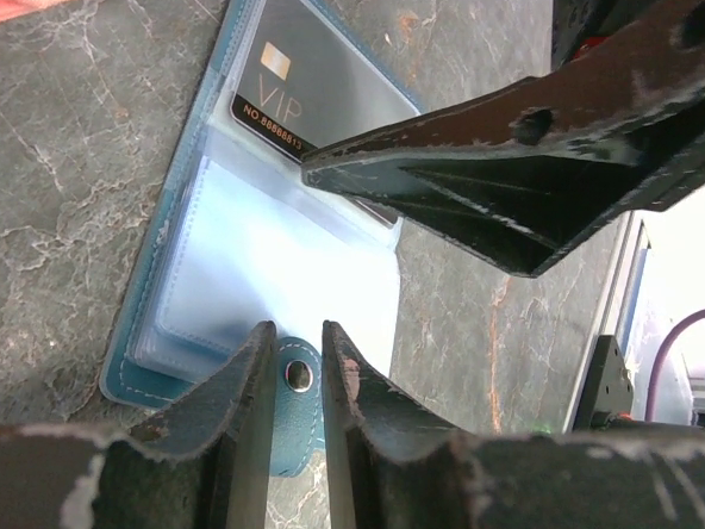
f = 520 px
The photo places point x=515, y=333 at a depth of 30.9 cm.
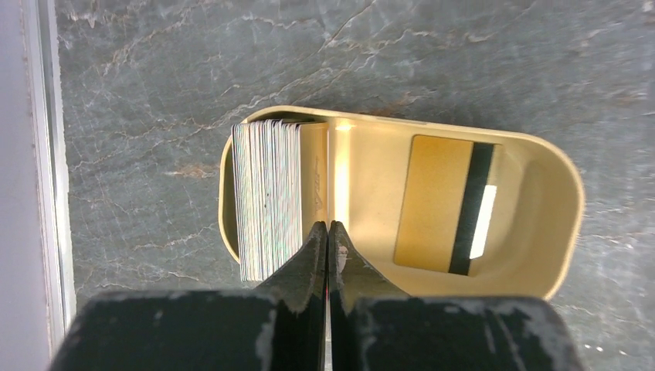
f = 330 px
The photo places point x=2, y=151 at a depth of 26.1 cm.
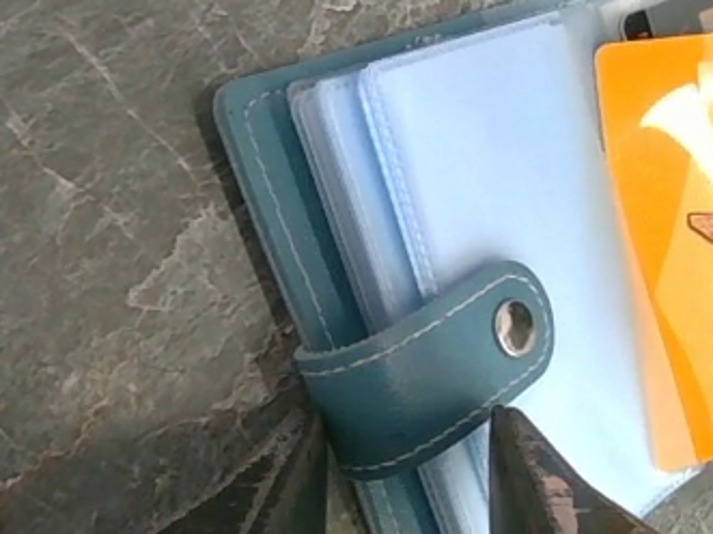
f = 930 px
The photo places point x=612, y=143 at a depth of 17.8 cm.
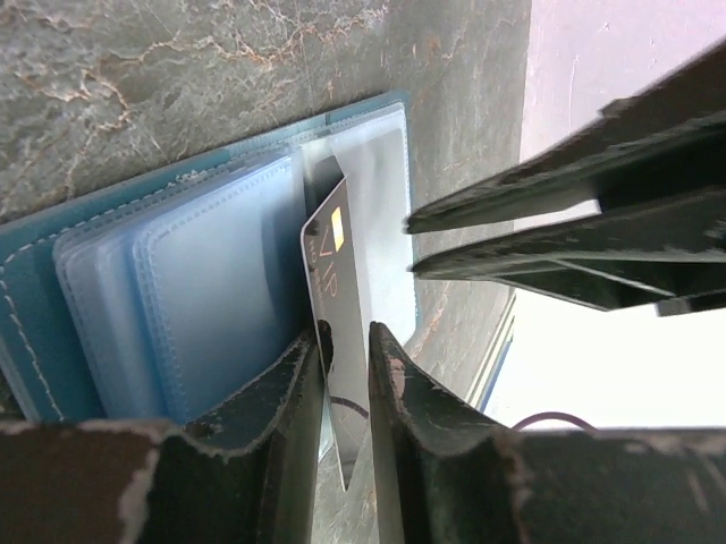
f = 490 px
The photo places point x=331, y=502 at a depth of 19.7 cm.
